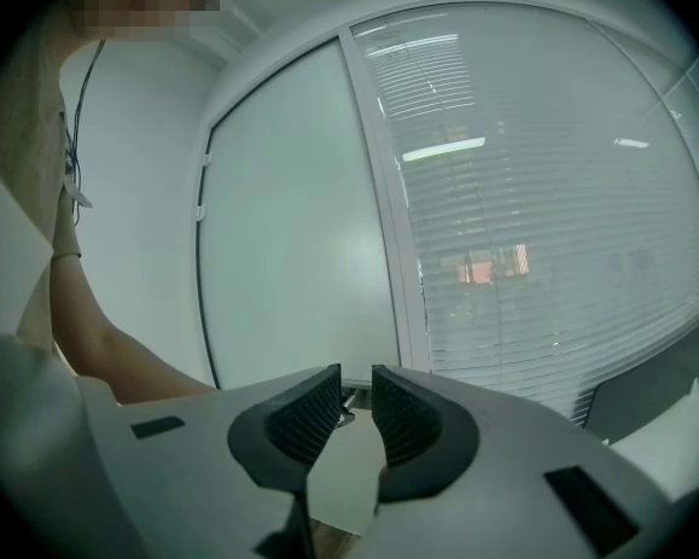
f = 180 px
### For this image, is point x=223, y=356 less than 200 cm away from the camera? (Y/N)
Y

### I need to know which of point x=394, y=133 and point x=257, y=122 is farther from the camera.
point x=257, y=122

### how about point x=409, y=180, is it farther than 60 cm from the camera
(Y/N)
N

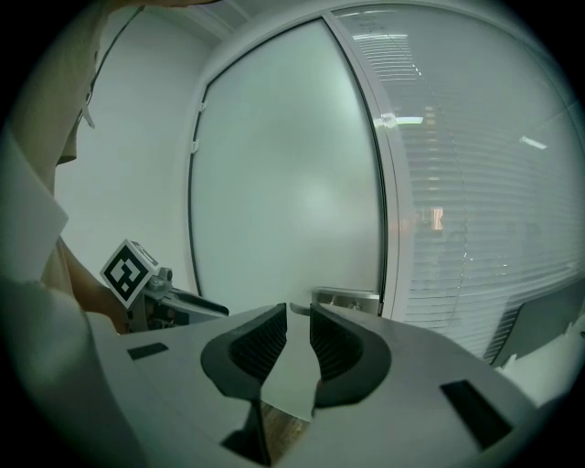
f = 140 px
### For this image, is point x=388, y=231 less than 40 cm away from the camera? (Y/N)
Y

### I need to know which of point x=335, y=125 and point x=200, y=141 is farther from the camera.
point x=200, y=141

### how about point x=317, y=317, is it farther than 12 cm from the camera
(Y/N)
N

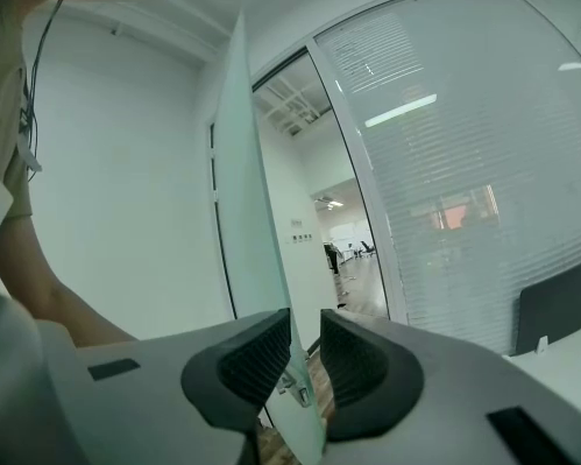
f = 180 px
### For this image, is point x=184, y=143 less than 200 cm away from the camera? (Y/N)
Y

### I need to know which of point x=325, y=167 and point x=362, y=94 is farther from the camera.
point x=325, y=167

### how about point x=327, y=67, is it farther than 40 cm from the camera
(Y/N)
Y

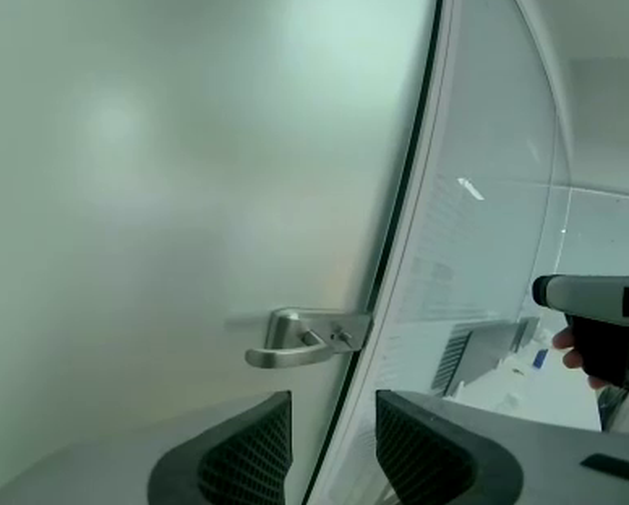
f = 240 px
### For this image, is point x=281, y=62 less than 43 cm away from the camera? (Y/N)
Y

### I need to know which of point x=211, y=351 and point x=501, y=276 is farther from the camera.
point x=501, y=276

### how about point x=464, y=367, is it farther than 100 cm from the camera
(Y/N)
N

